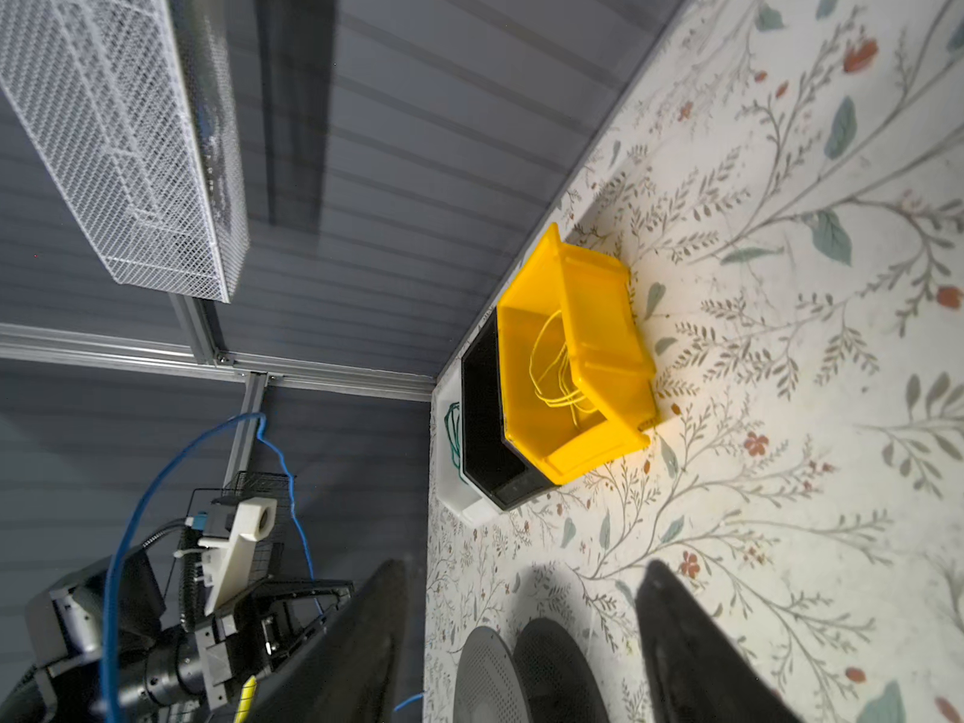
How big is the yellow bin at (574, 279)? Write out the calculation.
Real span ≈ 17.5 cm
Opposite edges: (567, 245), (585, 472)
Span in the image = √((585 - 567)² + (472 - 245)²) = 228 px
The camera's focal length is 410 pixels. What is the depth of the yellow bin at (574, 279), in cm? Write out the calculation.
Depth = focal length × real span / span in the image = 410 × 17.5 / 228 = 31.5 cm
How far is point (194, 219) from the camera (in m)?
0.38
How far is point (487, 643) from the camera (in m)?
0.38
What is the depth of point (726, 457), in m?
0.25
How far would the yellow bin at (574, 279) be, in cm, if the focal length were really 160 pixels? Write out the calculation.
Depth = focal length × real span / span in the image = 160 × 17.5 / 228 = 12.3 cm
